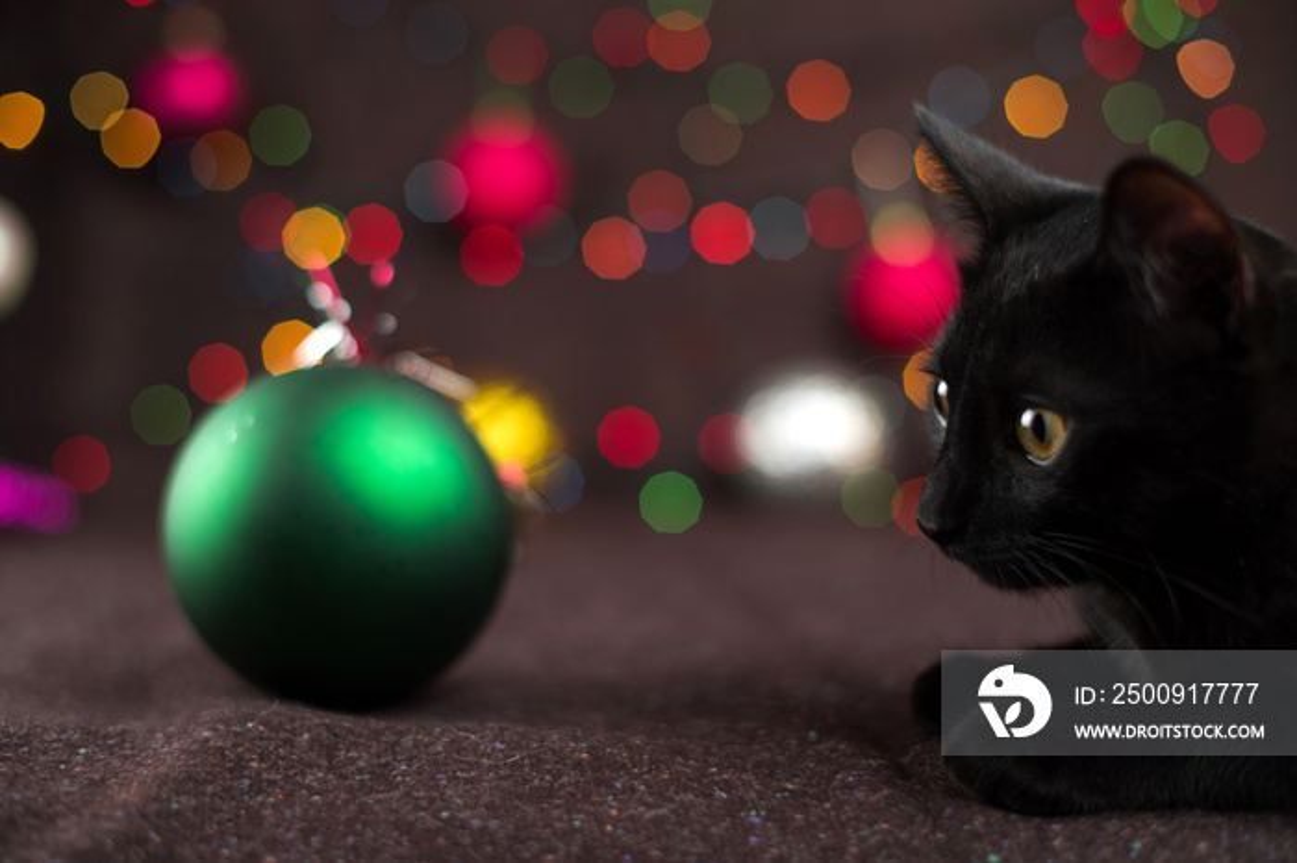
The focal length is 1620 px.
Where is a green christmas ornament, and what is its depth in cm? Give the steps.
Position in the image: (336, 534)
Endpoints: (180, 456), (488, 612)
Size in the image = √((488 − 180)² + (612 − 456)²) = 345 px
Real size ≈ 7.4 cm
Distance from the camera = focal length × real size ÷ size in the image = 1620 × 7.4 ÷ 345 = 34.7 cm
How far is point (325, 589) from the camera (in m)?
0.339
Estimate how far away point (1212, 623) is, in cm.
29.0
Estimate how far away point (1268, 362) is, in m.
0.275
